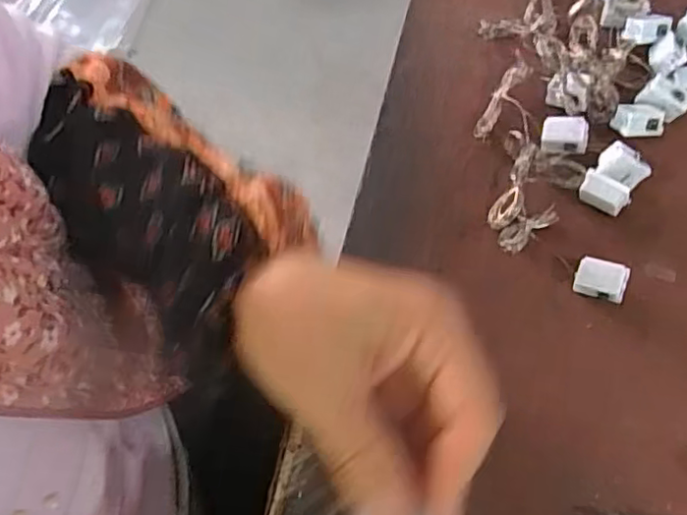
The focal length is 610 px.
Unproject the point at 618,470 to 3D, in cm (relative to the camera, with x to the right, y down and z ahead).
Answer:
(14.3, 11.1, 30.0)

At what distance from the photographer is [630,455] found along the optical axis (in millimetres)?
303

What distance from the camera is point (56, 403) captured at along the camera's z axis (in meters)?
0.254

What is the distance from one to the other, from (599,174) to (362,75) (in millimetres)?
1109

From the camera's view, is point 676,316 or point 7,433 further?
point 676,316

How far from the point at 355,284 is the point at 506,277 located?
0.503 feet

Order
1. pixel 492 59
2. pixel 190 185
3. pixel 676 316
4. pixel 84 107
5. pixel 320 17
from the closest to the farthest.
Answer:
pixel 190 185 → pixel 84 107 → pixel 676 316 → pixel 492 59 → pixel 320 17

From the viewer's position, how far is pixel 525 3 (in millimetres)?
430

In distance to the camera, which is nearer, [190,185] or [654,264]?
[190,185]

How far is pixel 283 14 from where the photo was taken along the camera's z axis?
56.97 inches

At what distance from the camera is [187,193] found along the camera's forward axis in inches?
10.65

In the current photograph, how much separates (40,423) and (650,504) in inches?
11.20

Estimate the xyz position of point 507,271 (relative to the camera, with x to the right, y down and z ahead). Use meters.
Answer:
(0.098, 0.009, 0.355)

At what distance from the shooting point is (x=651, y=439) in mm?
306

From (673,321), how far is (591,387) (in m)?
0.065

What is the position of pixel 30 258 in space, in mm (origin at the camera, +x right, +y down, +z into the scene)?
(-126, 2, 263)

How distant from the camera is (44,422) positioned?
0.814 ft

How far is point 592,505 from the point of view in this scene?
294 millimetres

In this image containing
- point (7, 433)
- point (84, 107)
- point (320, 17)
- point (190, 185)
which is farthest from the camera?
point (320, 17)

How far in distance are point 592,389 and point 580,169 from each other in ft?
0.436

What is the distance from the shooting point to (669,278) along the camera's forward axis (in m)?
0.343

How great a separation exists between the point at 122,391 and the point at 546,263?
24.1cm

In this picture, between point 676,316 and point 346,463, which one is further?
point 676,316
